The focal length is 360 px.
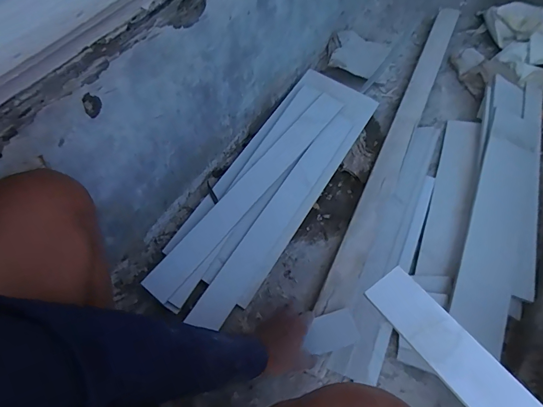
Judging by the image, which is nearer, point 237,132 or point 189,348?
point 189,348

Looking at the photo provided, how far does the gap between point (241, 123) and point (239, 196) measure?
0.179 m

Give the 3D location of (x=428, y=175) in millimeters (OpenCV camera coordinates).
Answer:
(339, -61, 811)

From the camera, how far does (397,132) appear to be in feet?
2.771

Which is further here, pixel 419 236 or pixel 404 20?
pixel 404 20

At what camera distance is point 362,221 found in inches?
28.50

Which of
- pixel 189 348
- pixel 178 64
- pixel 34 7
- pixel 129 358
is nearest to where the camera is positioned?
pixel 34 7

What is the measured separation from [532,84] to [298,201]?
2.136ft

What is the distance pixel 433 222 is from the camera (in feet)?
2.456

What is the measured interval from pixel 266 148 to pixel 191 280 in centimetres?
32.6

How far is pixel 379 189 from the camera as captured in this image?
77.0 centimetres

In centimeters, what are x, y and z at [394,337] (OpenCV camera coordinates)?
(20.9, 23.0, 63.7)

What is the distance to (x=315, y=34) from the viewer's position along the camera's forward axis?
888 mm

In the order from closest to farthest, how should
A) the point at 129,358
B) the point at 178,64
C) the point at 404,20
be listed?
the point at 129,358 < the point at 178,64 < the point at 404,20

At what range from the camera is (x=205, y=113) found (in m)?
0.657

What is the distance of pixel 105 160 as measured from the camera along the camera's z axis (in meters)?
0.490

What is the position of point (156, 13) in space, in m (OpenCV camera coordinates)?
(-0.148, -0.245, 0.450)

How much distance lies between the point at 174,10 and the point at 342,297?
53.0cm

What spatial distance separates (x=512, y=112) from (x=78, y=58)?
36.14 inches

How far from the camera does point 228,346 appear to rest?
0.448 meters

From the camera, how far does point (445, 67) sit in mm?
997

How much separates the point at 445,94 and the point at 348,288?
620 millimetres

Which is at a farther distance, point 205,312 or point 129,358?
point 205,312
